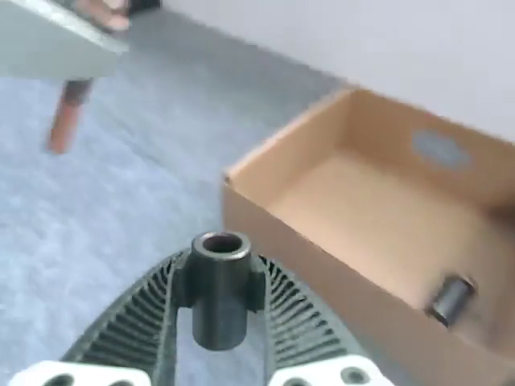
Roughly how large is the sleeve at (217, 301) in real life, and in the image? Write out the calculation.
True size ≈ 3.5 cm
Opposite edges: (216, 350), (219, 232)
Size in pixels = √((219 - 216)² + (350 - 232)²) = 118 px
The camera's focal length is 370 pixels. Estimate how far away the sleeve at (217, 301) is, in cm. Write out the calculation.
Distance = focal length × true size / size in pixels = 370 × 3.5 / 118 = 11.0 cm
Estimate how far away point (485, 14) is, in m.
0.361
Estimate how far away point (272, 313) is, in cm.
9.2
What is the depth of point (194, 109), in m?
0.463
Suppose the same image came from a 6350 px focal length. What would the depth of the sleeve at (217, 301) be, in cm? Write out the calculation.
Distance = focal length × true size / size in pixels = 6350 × 3.5 / 118 = 188.3 cm
